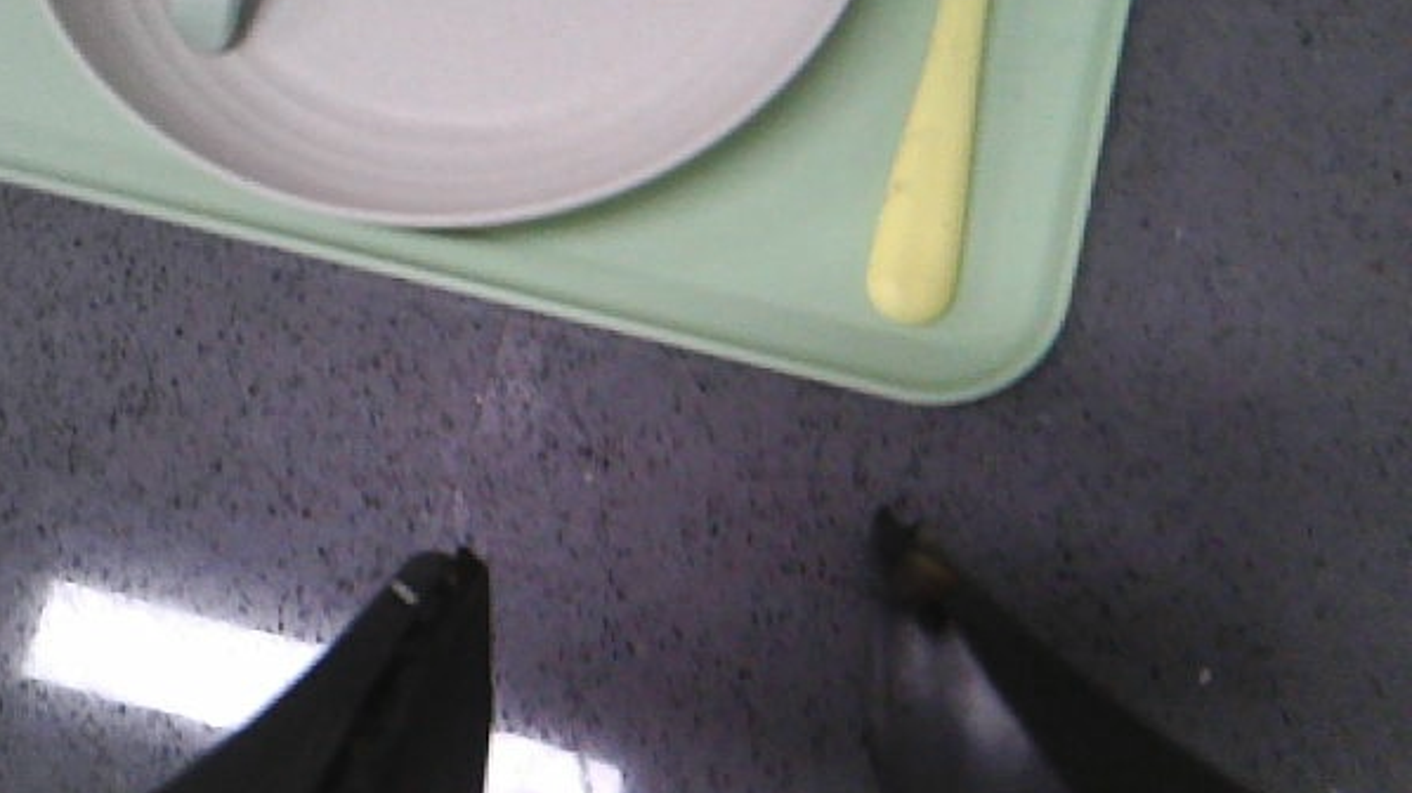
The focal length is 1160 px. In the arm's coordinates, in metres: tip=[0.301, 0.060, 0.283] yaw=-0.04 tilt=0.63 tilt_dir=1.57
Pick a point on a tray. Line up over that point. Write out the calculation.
Tray: at (733, 258)
Spot straight below the gripper: (698, 636)
Offset right in the image ≈ 0.012 m
Offset up in the image ≈ 0.094 m
Image right, in the arm's axes = (cos(yaw), sin(yaw)) = (cos(-0.04), sin(-0.04)) = (0.999, -0.040)
Image up, in the arm's axes = (-sin(yaw), cos(yaw)) = (0.040, 0.999)
Move = offset right * image right + offset up * image up = 0.012 * (0.999, -0.040) + 0.094 * (0.040, 0.999) = (0.016, 0.093) m
New position = tip + move = (0.301, 0.060) + (0.016, 0.093) = (0.317, 0.153) m
Distance to move = sqrt(0.016^2 + 0.093^2) = 0.094 m
Lined up before the move (within 0.02 m)? 0.094 >= 0.02, so no
